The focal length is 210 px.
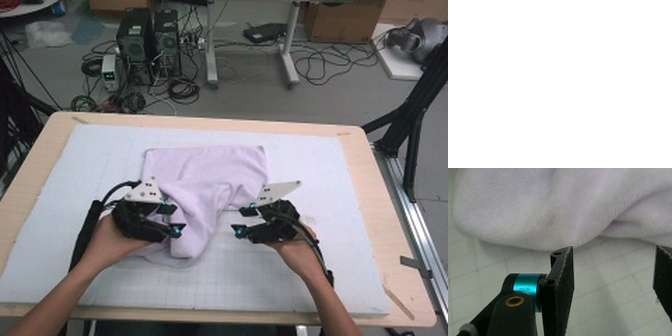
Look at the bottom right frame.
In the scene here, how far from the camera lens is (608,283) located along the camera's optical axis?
0.165m

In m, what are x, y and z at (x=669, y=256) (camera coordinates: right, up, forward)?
(0.047, -0.002, 0.085)

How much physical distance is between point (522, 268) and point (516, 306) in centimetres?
12.1

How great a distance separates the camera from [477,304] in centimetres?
17.6

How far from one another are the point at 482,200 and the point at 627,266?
0.436 feet

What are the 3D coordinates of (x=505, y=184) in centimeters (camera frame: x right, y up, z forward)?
(-4.6, 5.8, 19.2)

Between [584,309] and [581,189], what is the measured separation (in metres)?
0.094

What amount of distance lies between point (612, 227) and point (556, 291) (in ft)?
0.403

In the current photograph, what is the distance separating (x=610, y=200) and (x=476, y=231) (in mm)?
110

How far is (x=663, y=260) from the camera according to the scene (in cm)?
9.0

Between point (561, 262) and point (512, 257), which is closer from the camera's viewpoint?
point (561, 262)

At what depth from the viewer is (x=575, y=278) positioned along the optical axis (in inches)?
6.80

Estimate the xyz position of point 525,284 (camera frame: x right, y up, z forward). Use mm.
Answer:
(-12, -12, 80)

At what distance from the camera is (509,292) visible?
7.9 cm

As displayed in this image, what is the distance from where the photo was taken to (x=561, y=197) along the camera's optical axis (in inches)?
6.64

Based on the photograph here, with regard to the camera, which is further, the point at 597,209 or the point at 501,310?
the point at 597,209

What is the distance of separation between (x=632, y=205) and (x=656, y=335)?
0.334 ft

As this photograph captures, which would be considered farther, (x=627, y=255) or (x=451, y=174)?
(x=451, y=174)

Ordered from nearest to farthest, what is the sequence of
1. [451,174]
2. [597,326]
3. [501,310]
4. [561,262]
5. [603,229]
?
[501,310]
[561,262]
[597,326]
[603,229]
[451,174]

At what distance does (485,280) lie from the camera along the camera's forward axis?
0.186 metres

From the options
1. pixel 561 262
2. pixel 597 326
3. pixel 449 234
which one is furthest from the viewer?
pixel 449 234

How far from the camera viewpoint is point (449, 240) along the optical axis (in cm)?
21.8

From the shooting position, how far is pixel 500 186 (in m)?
0.192
